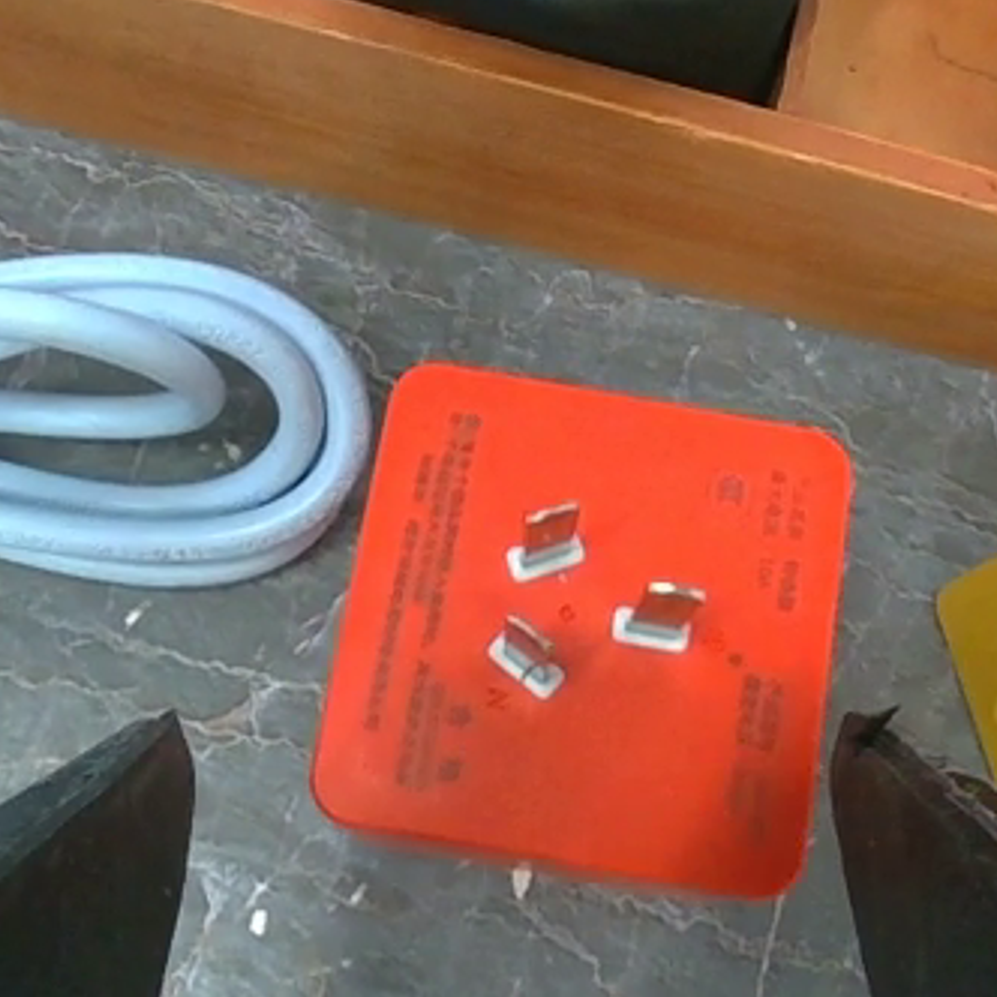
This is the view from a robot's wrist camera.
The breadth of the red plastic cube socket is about 5.8 cm.
